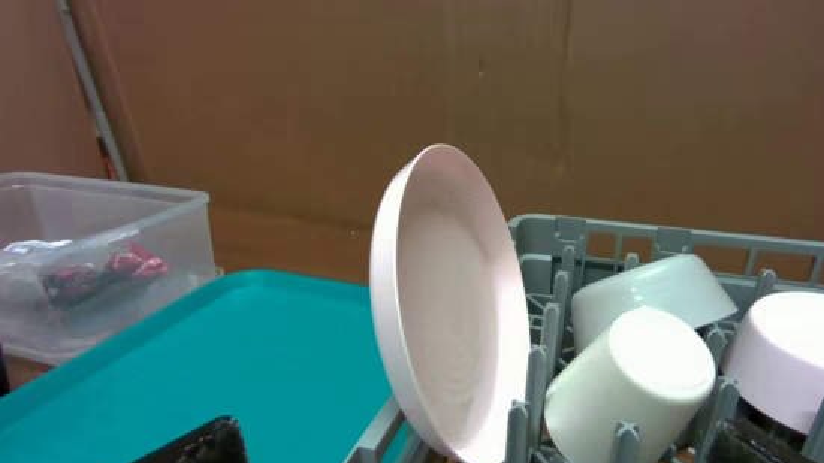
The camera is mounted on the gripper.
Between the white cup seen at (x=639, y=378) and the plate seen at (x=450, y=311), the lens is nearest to the white cup.
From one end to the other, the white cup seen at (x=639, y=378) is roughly 10.0 cm.
